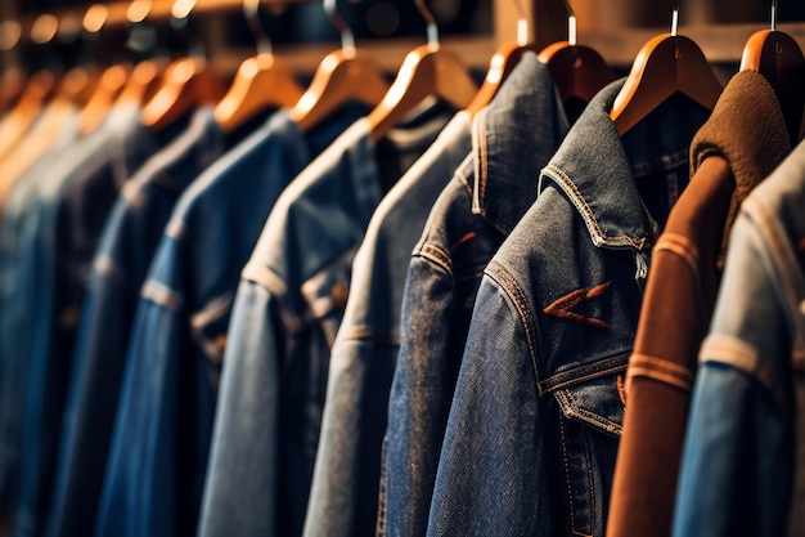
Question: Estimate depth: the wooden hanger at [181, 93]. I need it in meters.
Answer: 2.380

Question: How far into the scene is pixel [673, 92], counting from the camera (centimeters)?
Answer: 173.5

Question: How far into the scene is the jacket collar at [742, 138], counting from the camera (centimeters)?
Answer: 151.2

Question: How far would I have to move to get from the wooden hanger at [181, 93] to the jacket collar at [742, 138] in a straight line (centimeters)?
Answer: 116.3

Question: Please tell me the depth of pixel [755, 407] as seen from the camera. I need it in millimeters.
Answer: 1375

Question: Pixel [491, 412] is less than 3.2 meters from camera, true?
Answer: yes

